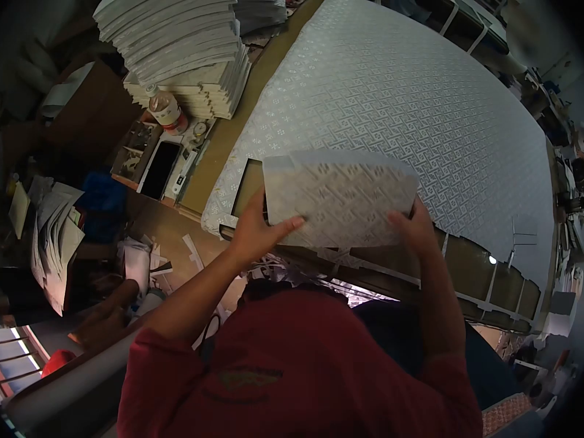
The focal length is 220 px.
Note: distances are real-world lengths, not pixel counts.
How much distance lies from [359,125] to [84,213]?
42.25 inches

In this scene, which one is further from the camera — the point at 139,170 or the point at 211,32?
the point at 139,170

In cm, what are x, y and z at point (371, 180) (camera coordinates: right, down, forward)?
(12.5, -6.0, 33.5)

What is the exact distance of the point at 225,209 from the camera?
488mm

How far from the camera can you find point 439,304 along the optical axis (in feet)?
1.009

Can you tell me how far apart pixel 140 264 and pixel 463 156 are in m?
1.789

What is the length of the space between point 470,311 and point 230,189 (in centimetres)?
78.3

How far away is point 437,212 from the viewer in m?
0.506

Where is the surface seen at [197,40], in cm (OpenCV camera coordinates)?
(-19.7, -38.6, 33.7)

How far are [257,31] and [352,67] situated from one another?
374mm

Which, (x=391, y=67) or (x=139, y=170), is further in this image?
(x=391, y=67)

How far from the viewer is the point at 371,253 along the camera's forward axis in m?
0.515

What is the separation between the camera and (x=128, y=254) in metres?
1.230

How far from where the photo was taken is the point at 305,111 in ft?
1.749

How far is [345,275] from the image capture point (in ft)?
1.606

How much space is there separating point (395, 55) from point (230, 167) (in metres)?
0.705

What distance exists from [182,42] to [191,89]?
12.3 centimetres

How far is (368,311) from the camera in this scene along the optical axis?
73.5 cm

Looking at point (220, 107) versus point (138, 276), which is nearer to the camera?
point (220, 107)

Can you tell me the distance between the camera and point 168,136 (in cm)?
53.4

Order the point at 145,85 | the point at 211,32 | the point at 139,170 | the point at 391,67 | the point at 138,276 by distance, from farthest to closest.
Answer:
the point at 138,276 → the point at 391,67 → the point at 139,170 → the point at 145,85 → the point at 211,32

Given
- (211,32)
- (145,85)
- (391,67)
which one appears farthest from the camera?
(391,67)

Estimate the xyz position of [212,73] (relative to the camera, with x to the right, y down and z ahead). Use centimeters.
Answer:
(-17.4, -32.8, 40.3)
